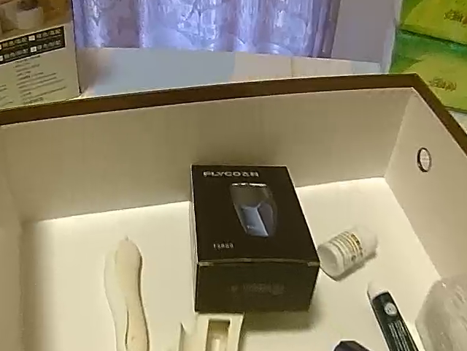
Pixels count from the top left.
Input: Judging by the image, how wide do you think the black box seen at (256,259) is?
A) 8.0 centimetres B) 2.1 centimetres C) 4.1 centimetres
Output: A
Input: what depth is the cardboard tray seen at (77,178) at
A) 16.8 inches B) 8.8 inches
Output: A
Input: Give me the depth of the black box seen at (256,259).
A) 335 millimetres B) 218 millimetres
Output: A
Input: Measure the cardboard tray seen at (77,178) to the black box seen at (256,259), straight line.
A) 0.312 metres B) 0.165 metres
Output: B
